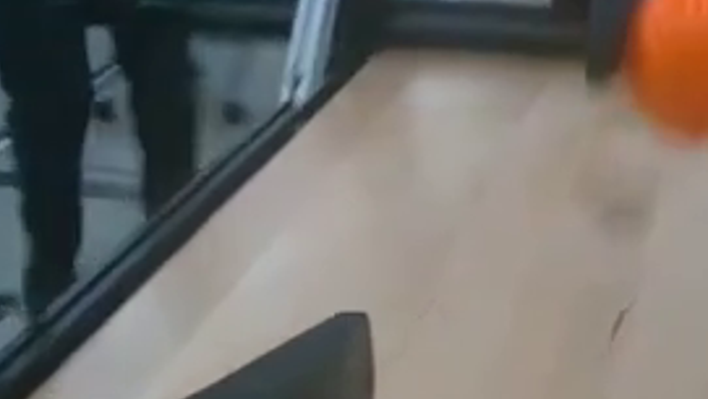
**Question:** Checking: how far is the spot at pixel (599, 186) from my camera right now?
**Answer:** roughly 45.8 centimeters

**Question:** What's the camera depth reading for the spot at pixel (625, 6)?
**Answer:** roughly 19.0 centimeters

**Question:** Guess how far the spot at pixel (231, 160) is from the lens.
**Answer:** roughly 53.7 centimeters

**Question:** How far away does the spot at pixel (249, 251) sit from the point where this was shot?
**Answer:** roughly 45.4 centimeters

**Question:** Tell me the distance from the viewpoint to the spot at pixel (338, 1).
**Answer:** roughly 63.3 centimeters

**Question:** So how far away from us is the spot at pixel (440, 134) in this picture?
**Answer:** roughly 53.6 centimeters

